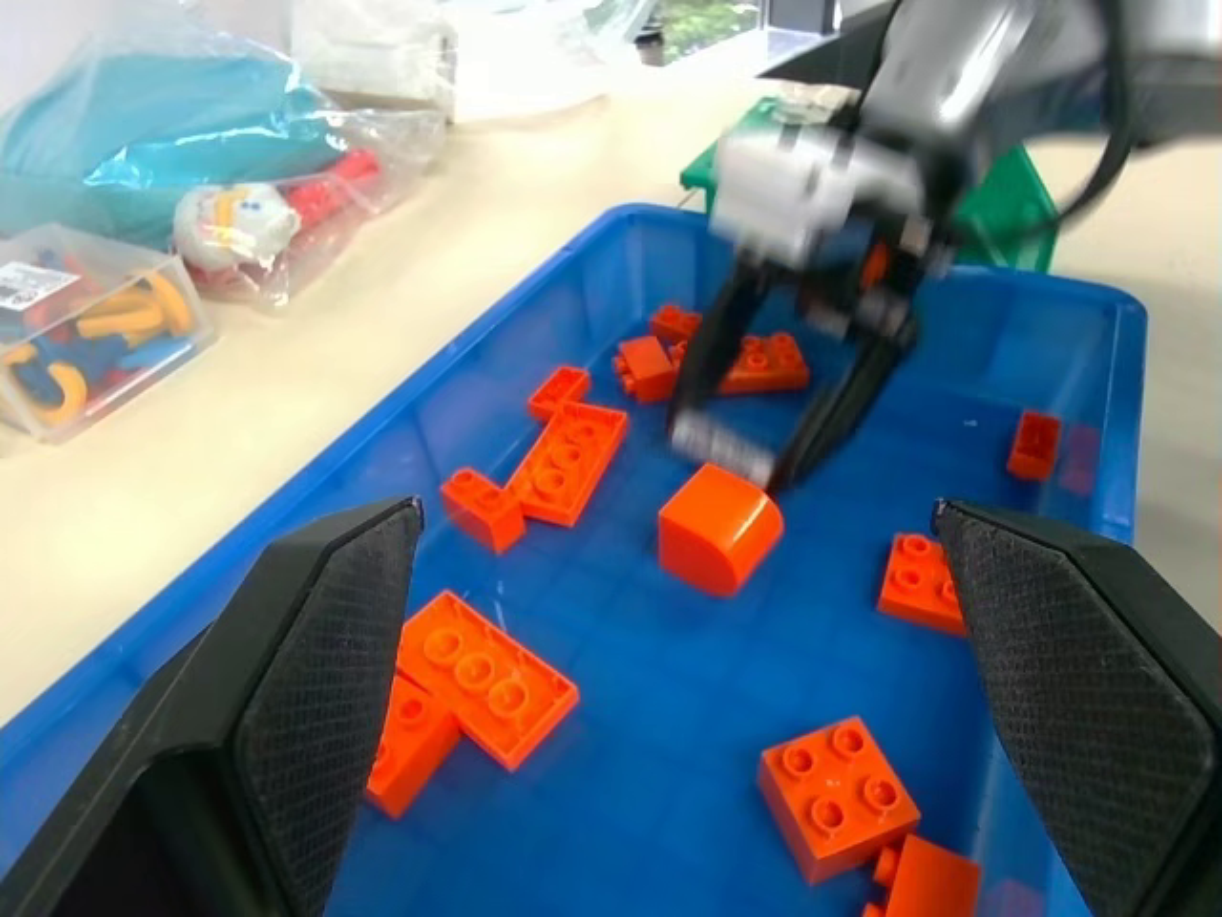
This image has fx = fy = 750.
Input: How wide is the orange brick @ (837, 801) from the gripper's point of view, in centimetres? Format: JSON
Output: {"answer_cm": 3}
